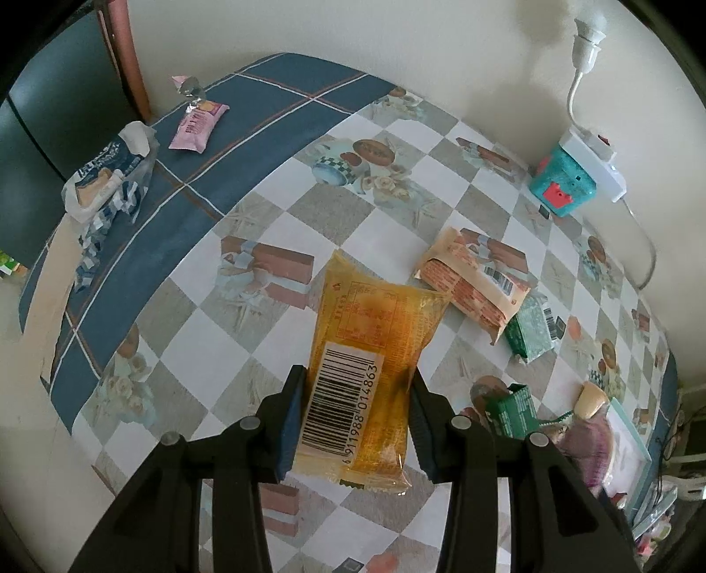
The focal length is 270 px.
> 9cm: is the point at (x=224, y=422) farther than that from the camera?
yes
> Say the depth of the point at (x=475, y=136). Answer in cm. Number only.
33.1
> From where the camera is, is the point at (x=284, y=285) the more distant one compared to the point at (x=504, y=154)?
no
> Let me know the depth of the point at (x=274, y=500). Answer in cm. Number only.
17.4
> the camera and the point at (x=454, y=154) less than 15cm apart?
no
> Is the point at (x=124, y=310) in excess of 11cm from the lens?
yes
